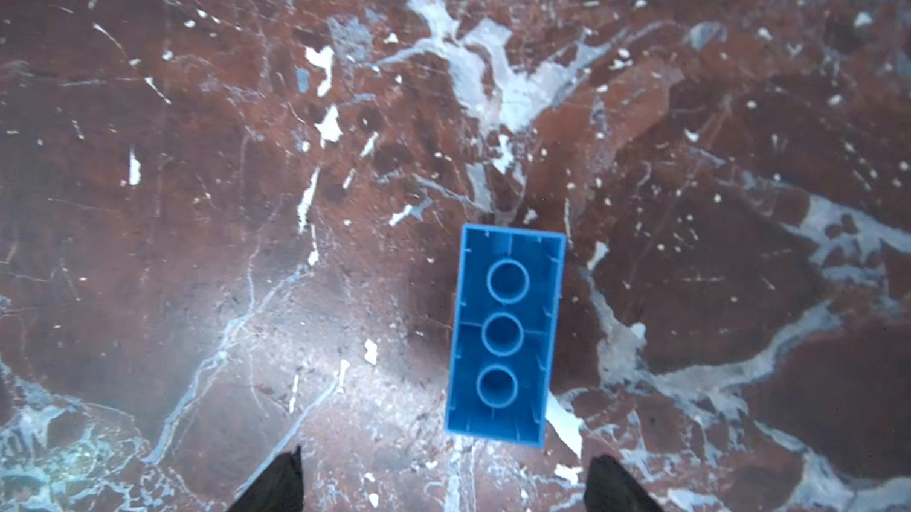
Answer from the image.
[request] Do I correct left or right to get aligned with the blue brick seen at (511, 259)?
[reply] Right
[request] what's the forward distance to the blue brick seen at (511, 259) from the fingertips along the gripper's pointing direction
[reply] 51 millimetres
[request] What vertical jog, in the tool frame, puts the fingertips in line with the blue brick seen at (511, 259)?
[reply] 25 millimetres up
